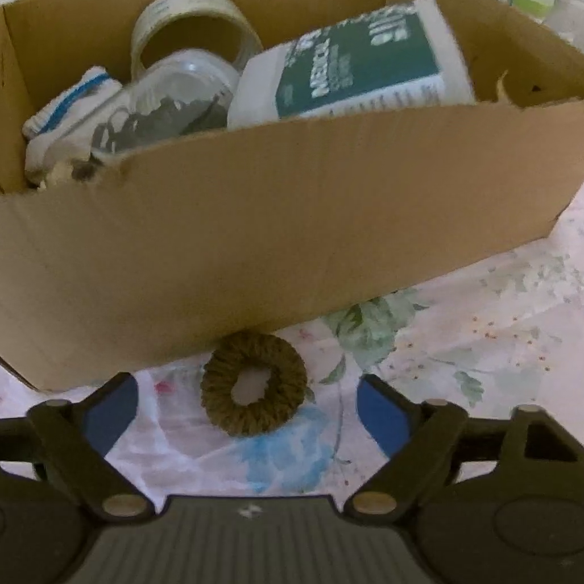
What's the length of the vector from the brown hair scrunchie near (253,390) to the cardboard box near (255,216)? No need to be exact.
~79 mm
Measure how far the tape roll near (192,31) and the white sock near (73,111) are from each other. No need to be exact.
roughly 89 mm
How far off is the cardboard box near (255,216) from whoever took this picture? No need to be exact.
It's 108 mm away.
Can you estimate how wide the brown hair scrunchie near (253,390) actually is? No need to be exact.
About 40 mm, judging by the image.
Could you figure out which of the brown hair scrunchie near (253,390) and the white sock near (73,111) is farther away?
The white sock sits farther back.
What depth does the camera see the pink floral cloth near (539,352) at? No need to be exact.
Roughly 167 mm.
